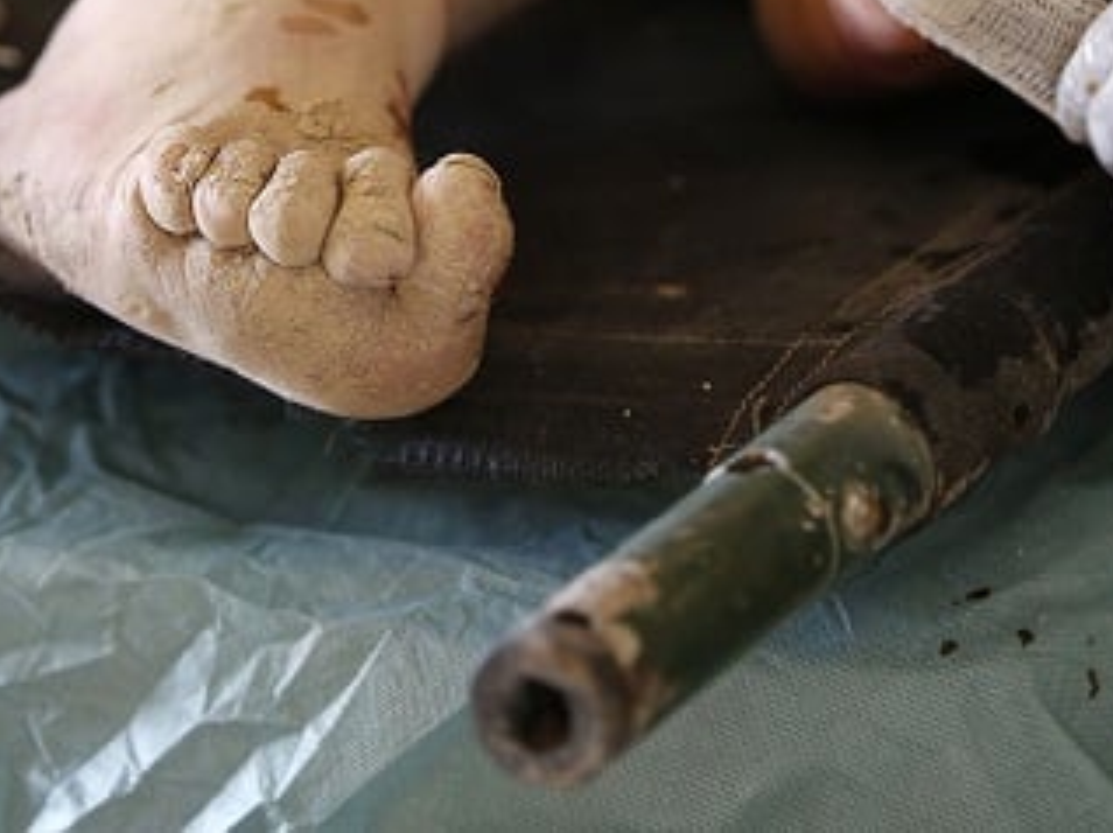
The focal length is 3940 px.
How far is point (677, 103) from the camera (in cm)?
143.7
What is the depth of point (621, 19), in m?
1.501
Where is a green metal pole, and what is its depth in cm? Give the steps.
Pixel: (701, 582)
Edge pixels: (491, 750), (911, 421)
Span in pixels = √((911 - 491)² + (750 - 421)²) = 534 px
Actual span ≈ 13.9 cm
Depth = focal length · actual span / span in pixels = 3940 · 13.9 / 534 = 102.6 cm
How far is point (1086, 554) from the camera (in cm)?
122.8
